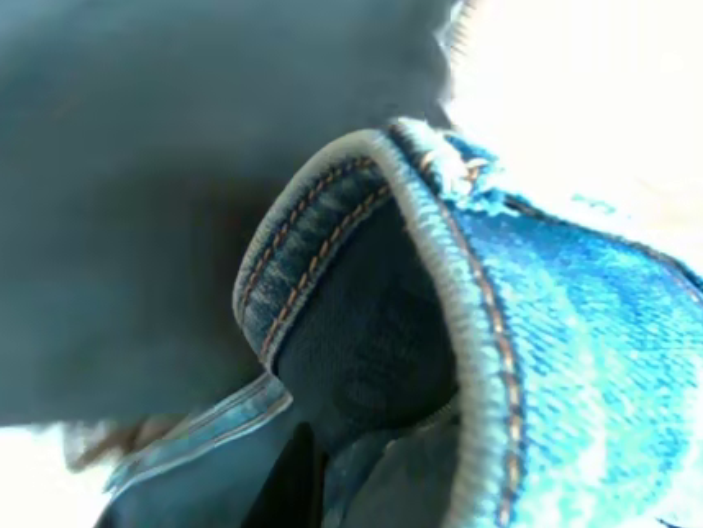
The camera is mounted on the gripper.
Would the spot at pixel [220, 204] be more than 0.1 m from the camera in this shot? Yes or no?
yes
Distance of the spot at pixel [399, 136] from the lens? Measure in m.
roughly 0.084 m
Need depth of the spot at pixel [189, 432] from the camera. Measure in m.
roughly 0.247 m
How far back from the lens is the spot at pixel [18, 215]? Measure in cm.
roughly 22.7 cm
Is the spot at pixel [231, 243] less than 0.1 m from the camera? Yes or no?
no
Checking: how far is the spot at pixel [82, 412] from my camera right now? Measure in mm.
roughly 238 mm
